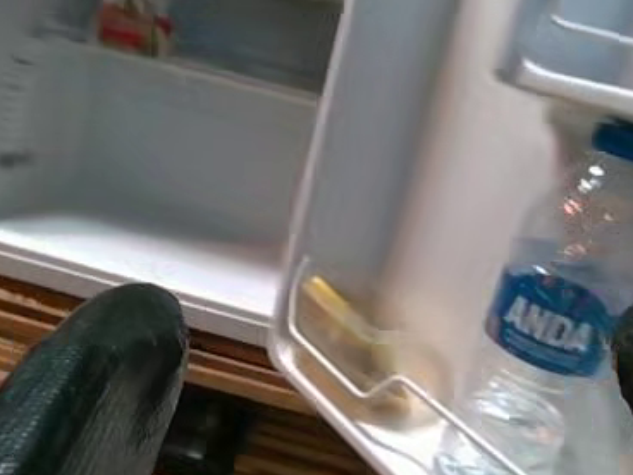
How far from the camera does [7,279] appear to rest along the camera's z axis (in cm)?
66.8

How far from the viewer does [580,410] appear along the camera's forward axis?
310 mm

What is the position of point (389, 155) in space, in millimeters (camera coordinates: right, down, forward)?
(47, -51, 444)

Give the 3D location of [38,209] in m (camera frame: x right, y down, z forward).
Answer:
(-0.288, -0.029, 0.744)

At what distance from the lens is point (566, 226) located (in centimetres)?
29.8

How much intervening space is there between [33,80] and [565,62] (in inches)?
21.65

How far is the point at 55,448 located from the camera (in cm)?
6.2

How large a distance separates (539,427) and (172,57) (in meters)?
0.562

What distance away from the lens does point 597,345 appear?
0.296 meters

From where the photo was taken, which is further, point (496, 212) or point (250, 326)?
point (250, 326)

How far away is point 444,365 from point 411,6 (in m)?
0.214

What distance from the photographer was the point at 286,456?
75.4 centimetres

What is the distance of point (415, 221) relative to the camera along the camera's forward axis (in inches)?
17.69

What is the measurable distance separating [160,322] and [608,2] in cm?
28.3

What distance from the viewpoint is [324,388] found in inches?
16.90

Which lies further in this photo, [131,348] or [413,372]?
[413,372]

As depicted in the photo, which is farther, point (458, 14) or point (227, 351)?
point (227, 351)

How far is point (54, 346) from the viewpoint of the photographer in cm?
7.6

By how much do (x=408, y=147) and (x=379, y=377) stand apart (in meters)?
0.146

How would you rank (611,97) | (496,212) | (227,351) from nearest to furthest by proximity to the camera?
(611,97)
(496,212)
(227,351)

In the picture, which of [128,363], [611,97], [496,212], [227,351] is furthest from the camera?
[227,351]

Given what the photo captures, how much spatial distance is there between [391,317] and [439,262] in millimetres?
54

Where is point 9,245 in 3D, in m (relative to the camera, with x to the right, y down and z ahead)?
(-0.282, 0.008, 0.659)
